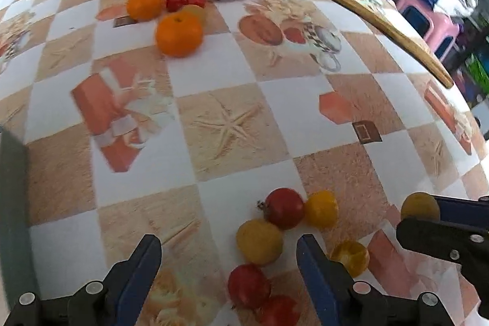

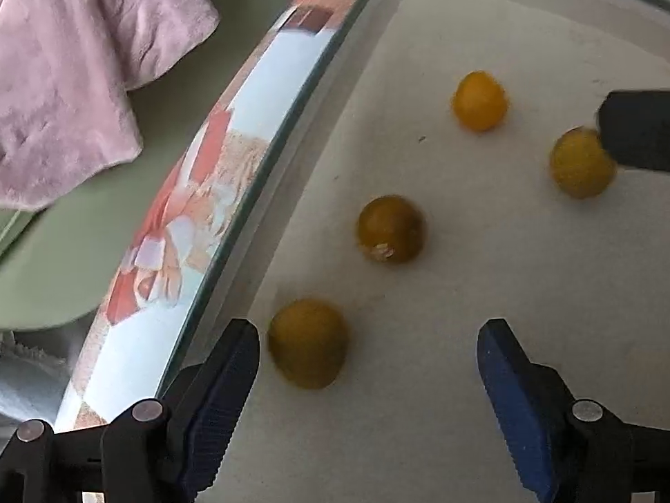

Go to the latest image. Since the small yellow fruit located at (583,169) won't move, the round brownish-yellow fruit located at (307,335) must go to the right in the image to meet it.
